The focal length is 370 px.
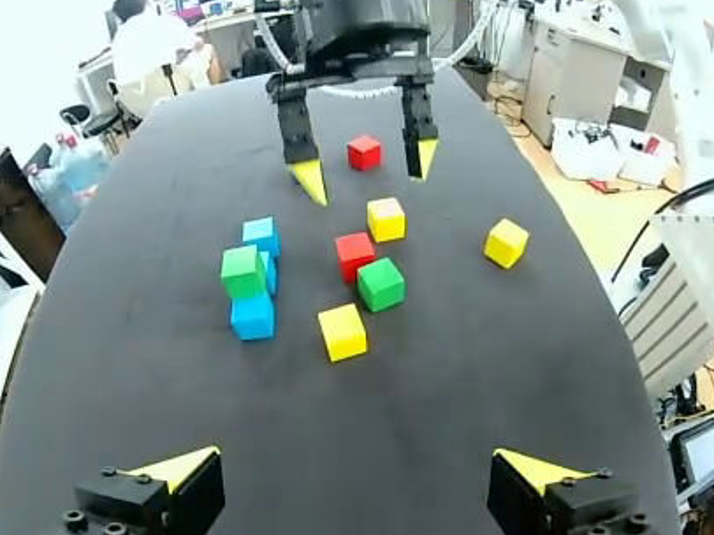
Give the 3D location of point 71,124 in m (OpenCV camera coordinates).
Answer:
(-1.727, -0.964, 1.651)

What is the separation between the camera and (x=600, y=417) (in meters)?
0.240

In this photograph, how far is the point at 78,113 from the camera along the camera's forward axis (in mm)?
1611

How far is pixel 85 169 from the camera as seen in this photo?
1621 mm

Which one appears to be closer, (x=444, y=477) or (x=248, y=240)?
(x=444, y=477)

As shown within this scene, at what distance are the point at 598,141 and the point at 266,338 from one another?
80.73 inches

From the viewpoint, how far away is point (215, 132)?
58.2cm

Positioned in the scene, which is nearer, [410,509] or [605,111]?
[410,509]

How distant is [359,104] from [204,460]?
617mm

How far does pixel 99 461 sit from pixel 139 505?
0.283m

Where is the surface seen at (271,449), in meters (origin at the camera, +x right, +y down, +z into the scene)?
(-0.065, 0.135, 0.248)

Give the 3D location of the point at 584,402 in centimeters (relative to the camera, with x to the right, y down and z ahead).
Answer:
(19.2, 10.5, 25.2)

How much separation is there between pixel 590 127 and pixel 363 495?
2222 millimetres

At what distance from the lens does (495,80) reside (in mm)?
2372

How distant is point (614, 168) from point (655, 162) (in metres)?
0.343

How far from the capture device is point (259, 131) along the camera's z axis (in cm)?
56.4

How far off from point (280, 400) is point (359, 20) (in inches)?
10.88

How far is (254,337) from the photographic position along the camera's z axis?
30.5cm

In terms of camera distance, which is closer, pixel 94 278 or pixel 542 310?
pixel 542 310

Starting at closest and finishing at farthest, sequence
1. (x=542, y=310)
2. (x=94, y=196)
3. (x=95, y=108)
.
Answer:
(x=542, y=310)
(x=94, y=196)
(x=95, y=108)

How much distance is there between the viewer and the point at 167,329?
0.324 metres

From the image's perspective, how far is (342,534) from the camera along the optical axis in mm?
205

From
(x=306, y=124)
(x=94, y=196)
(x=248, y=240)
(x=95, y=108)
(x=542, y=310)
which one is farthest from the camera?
(x=95, y=108)
